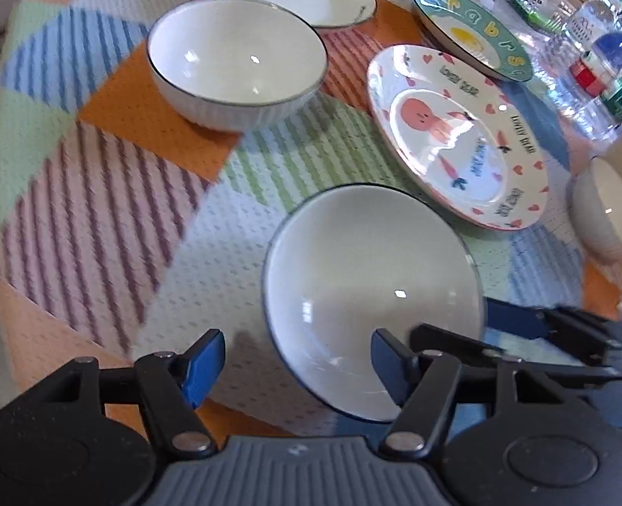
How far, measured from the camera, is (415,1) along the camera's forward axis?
350mm

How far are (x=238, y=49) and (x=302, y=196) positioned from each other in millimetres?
120

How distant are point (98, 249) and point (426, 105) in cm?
29.4

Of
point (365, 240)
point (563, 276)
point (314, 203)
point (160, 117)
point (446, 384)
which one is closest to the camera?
point (446, 384)

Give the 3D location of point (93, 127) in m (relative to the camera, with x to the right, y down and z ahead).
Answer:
(-0.153, -0.089, 0.214)

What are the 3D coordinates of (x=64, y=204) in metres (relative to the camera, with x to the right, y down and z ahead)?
(-0.155, -0.031, 0.190)

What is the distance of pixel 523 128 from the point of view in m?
0.316

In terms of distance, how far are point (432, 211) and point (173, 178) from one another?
15.9cm

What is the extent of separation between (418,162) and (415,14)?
0.279 meters

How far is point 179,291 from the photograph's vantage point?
196 millimetres

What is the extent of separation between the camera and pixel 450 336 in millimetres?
168

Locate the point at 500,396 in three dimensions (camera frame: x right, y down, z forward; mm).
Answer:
(45, 34, 73)

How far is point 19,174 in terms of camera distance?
18.5 centimetres

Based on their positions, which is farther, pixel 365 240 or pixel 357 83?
pixel 357 83

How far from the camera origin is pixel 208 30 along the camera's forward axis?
217 mm

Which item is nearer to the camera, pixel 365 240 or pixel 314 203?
pixel 314 203

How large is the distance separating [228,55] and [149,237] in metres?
0.141

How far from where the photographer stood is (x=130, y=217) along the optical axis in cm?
20.2

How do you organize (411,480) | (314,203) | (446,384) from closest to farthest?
(411,480), (446,384), (314,203)

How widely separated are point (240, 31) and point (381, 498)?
0.910 ft

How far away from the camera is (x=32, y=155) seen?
0.193 m

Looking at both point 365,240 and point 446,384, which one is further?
point 365,240

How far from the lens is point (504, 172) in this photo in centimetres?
31.0
